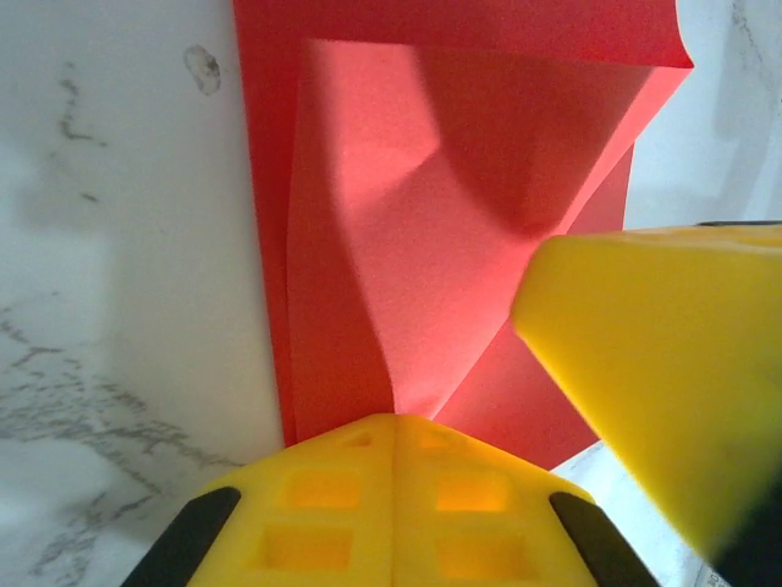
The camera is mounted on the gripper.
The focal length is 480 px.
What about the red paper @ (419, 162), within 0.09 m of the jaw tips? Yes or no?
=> yes
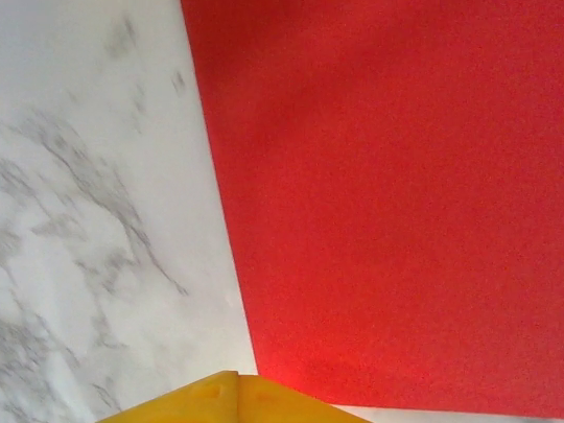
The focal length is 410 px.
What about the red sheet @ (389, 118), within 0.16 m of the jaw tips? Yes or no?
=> yes
